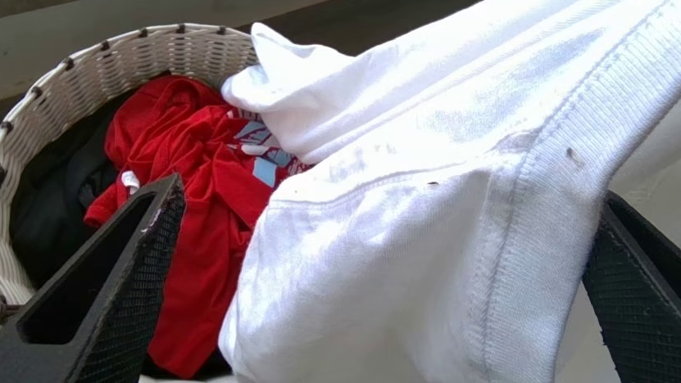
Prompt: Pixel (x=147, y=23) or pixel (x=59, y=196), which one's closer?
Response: pixel (x=59, y=196)

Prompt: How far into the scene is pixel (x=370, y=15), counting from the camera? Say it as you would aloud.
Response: one hundred fourteen centimetres

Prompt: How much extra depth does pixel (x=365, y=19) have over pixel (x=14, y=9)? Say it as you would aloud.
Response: fifty-four centimetres

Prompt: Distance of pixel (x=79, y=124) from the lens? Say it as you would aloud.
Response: fifty-four centimetres

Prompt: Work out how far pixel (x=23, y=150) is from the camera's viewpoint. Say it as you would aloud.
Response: forty-seven centimetres

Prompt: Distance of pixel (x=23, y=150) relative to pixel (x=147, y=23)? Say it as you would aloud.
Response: thirty-four centimetres

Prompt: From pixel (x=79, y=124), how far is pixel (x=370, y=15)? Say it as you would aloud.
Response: seventy-four centimetres

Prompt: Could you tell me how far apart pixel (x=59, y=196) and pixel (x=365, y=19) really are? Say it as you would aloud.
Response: eighty-one centimetres

